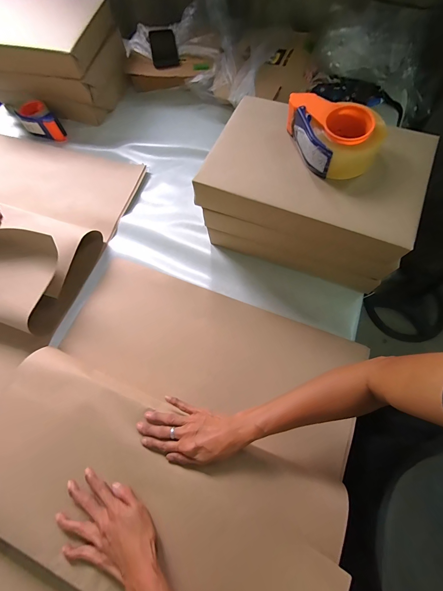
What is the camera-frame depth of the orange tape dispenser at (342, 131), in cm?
43.7
